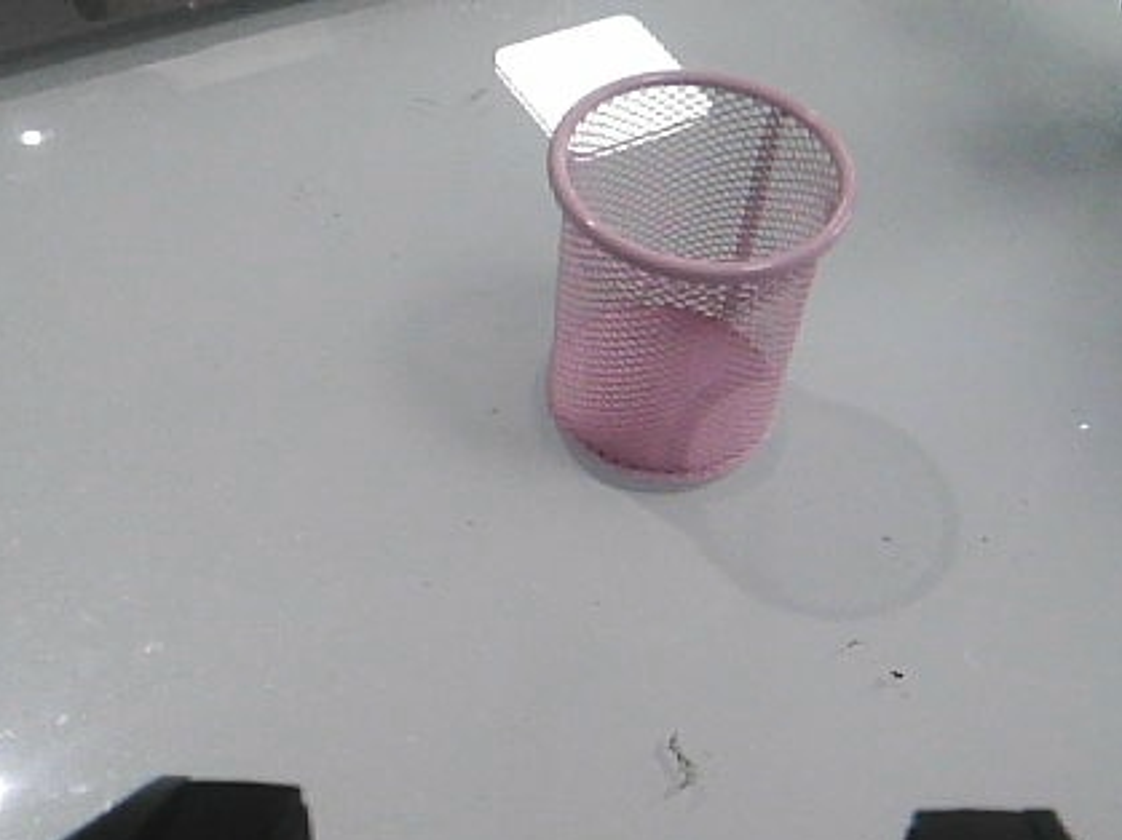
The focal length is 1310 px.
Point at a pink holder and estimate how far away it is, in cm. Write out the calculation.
Location: (702, 185)
Endpoints: (595, 452), (739, 77)
Size in the image = √((739 - 595)² + (452 - 77)²) = 402 px
Actual size ≈ 12.4 cm
Distance = focal length × actual size / size in the image = 1310 × 12.4 / 402 = 40.4 cm
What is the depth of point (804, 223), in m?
0.404
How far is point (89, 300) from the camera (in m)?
0.464
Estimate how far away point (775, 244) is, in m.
0.423
